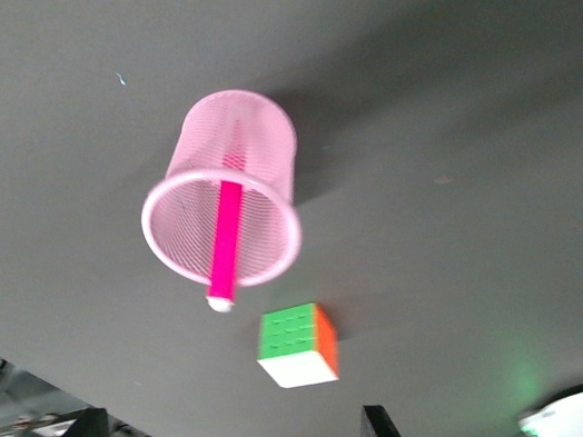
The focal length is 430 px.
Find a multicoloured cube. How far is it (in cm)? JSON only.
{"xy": [296, 346], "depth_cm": 41.6}
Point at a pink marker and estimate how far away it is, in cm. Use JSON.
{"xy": [228, 238], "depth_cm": 25.9}
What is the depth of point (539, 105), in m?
0.27
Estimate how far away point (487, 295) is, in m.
0.41
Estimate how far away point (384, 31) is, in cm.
24.6
